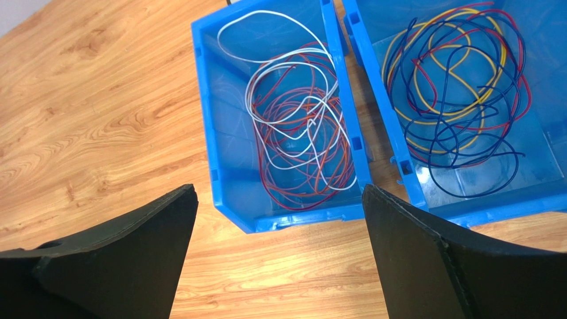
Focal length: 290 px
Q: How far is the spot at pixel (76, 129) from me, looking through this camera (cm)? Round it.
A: It's 54 centimetres away.
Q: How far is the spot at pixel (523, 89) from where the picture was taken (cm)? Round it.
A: The camera is 28 centimetres from the spot at pixel (523, 89).
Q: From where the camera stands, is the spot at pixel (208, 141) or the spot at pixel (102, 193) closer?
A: The spot at pixel (208, 141), by the look of it.
